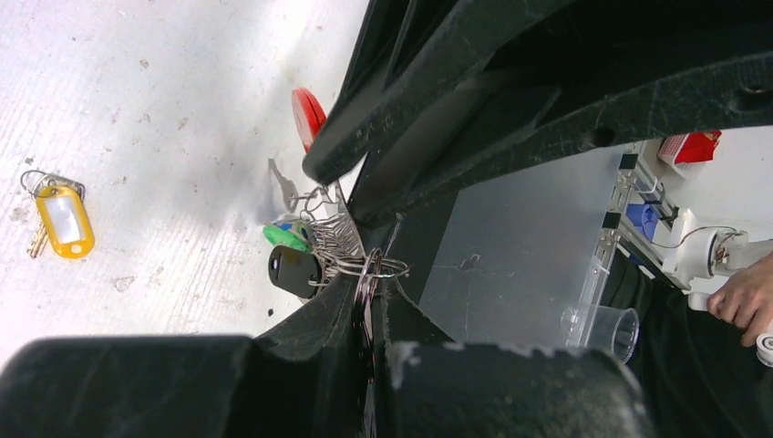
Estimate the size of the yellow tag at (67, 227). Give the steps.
Physical size ≈ 4.8 cm
Endpoints: (53, 186), (78, 257)
Apparent size = √((78 - 53)² + (257 - 186)²) = 75 px
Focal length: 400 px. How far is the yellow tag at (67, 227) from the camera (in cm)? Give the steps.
Distance from the camera = focal length × physical size / apparent size = 400 × 4.8 / 75 = 25.6 cm
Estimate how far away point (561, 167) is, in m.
0.603
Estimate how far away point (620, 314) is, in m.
0.588
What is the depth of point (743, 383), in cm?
68.7
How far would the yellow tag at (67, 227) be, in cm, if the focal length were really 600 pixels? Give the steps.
Distance from the camera = focal length × physical size / apparent size = 600 × 4.8 / 75 = 38.4 cm
